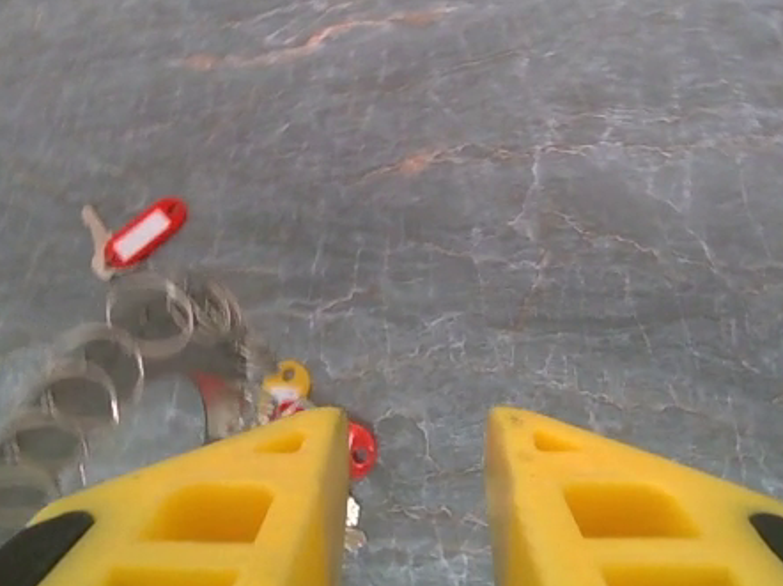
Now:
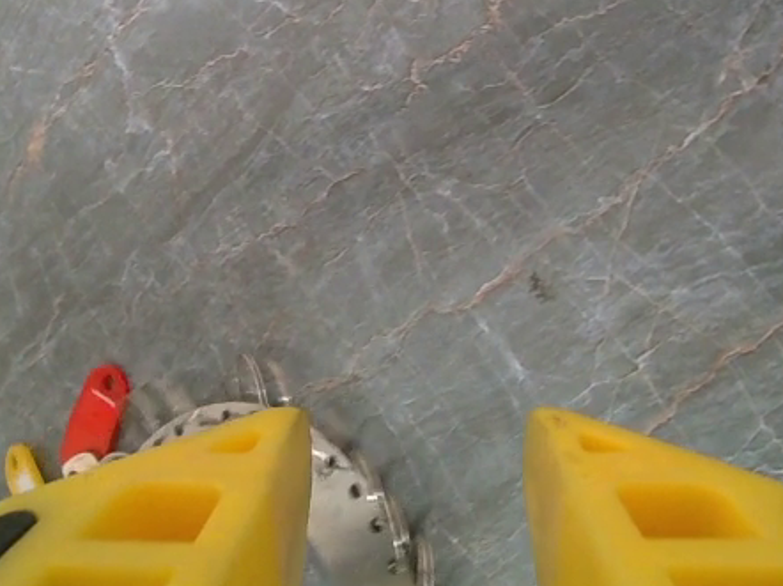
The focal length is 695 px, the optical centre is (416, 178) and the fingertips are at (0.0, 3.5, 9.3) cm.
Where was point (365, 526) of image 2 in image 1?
out of view
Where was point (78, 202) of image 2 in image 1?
[427, 236]
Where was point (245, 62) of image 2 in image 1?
[650, 262]
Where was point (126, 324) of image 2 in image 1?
[412, 358]
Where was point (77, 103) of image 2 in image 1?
[475, 167]
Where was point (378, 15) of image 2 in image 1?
out of view
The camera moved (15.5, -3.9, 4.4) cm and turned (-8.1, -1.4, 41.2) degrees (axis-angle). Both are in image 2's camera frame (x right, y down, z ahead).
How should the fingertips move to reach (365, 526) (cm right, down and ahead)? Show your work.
Match in image 1: out of view, so can't triangulate
Depth ~ 20.8 cm
Right of the camera = (x - centre x) * depth / focal length = (365 - 416) * 20.8 / 695 = -1.5 cm
Down from the camera = (y - centre y) * depth / focal length = (526 - 178) * 20.8 / 695 = 10.4 cm
Offset = (right, down, depth) - fingertips = (-1.5, 10.4, 20.8) - (0.0, 3.5, 9.3) = (-1.5, 6.9, 11.5) cm
Between the fingers? no
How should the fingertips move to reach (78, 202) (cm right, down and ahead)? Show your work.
Match in image 1: (427, 236)
Lens distortion: small
Without the rotation = (427, 236) rotated by (8.1, 1.4, -41.2) degrees = (444, 118)
Disparity in x = 444 - 78 = 366 px
Pixels from centre = 444 - 416 = 28 px
Depth = (focal length * move right - pixels from centre * move ahead) / disparity = (695 * 15.5 - 28 * 4.4) / 366 = (10772.5 - 123.2) / 366 = 10649.3 / 366 = 29.1 cm
Right of the camera = (x - centre x) * depth / focal length = (78 - 416) * 29.1 / 695 = -14.2 cm
Down from the camera = (y - centre y) * depth / focal length = (202 - 178) * 29.1 / 695 = 1.0 cm
Offset = (right, down, depth) - fingertips = (-14.2, 1.0, 29.1) - (0.0, 3.5, 9.3) = (-14.2, -2.5, 19.8) cm
Between the fingers? no
